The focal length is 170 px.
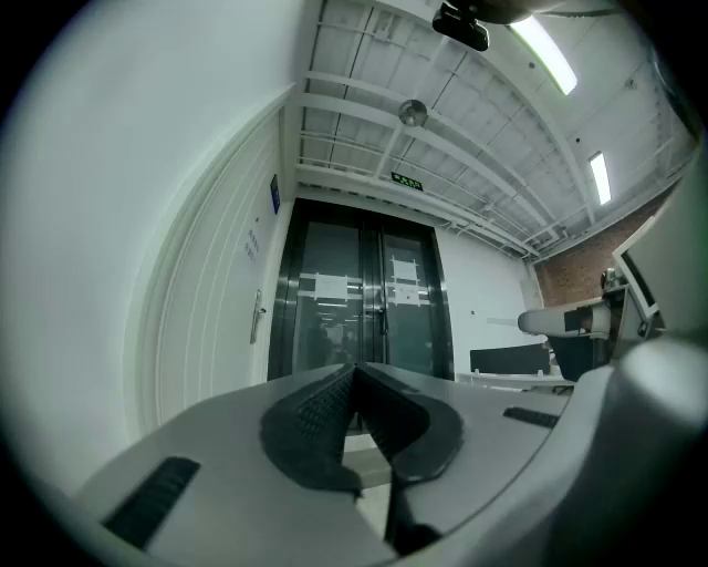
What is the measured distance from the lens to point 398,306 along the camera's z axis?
1.751 m

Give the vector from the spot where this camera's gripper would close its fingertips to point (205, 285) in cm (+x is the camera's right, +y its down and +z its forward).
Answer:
(-46.3, -4.5, 30.4)

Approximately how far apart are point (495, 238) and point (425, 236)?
1311mm

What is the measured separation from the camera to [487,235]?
2174 millimetres

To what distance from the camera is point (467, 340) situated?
1.707 metres

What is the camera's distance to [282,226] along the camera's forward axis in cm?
126.0

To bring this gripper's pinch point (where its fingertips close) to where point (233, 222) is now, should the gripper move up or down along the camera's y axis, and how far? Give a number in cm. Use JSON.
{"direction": "up", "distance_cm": 29.1}

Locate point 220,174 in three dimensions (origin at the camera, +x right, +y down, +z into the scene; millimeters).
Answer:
(-363, -296, 337)

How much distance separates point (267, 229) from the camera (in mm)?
997

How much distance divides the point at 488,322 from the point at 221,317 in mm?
2745

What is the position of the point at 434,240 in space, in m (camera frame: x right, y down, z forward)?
(1.086, -0.560, 2.080)

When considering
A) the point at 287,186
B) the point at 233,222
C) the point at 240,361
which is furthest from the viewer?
the point at 287,186

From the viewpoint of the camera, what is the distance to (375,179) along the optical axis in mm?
1496

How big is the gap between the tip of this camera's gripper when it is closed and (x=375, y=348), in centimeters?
154.3

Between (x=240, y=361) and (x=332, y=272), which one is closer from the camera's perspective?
(x=240, y=361)

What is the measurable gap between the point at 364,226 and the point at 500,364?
2.017m

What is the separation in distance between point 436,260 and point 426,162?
1157mm

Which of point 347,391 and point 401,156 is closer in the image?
point 347,391

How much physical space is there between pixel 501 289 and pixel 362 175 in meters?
2.710

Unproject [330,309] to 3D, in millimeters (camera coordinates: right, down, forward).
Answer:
(-218, 255, 1549)

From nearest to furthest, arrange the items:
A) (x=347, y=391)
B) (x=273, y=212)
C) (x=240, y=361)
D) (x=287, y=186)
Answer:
1. (x=347, y=391)
2. (x=240, y=361)
3. (x=273, y=212)
4. (x=287, y=186)

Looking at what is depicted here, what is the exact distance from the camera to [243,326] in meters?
0.757

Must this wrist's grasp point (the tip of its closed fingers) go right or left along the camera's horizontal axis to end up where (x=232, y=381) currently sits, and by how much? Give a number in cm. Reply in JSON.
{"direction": "left", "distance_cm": 55.6}

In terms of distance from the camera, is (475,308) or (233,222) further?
(475,308)

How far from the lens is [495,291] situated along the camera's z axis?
2.128 meters

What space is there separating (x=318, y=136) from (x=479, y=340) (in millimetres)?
2882

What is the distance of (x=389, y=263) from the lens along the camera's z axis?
6.249 feet
